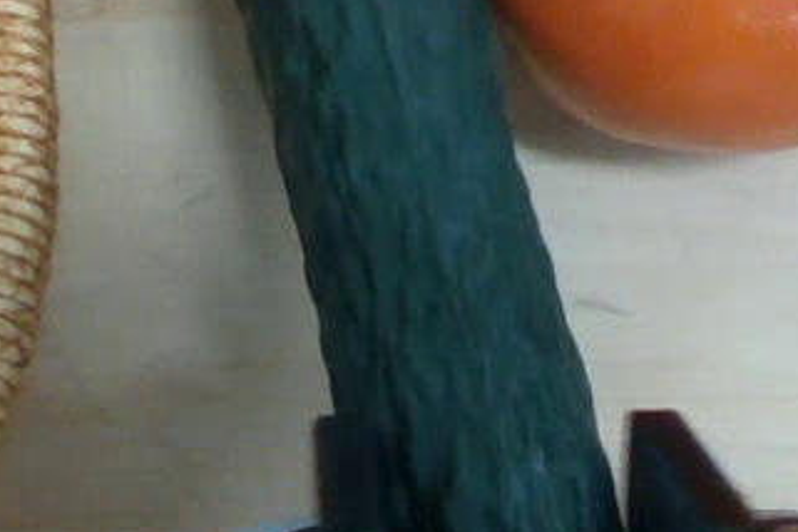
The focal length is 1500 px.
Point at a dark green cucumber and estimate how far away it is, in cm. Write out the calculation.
Pixel: (443, 326)
Edge pixels: (307, 256), (529, 199)
Apparent size = sqrt((529 - 307)^2 + (256 - 199)^2) = 229 px
Actual size ≈ 3.0 cm
Distance from the camera = focal length * actual size / apparent size = 1500 * 3.0 / 229 = 19.7 cm
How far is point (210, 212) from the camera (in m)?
0.26
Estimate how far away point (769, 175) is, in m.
0.26
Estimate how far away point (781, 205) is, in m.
0.26
